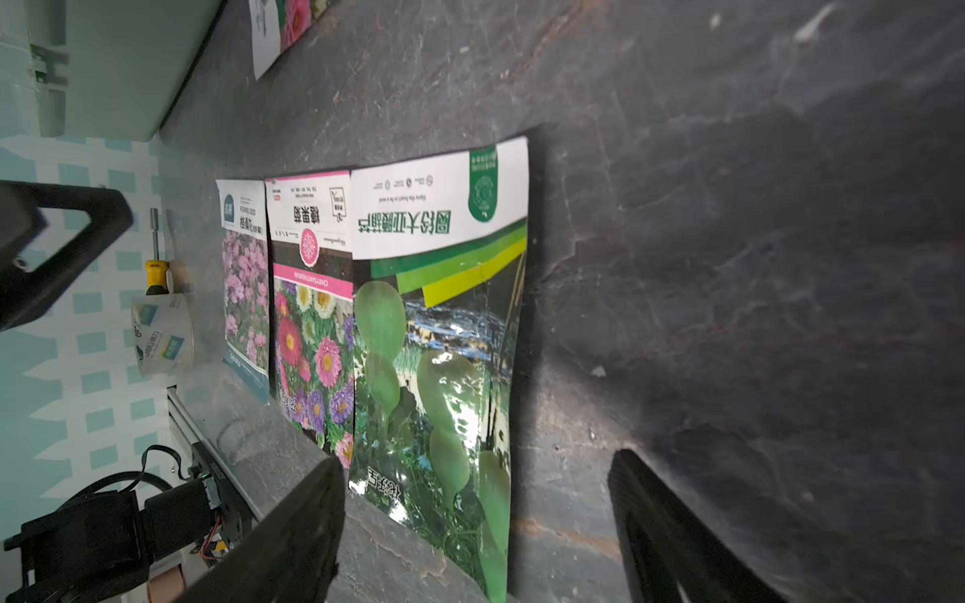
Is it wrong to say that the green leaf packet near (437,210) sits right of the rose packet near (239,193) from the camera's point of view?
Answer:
no
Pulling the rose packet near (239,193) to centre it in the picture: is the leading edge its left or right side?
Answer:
right
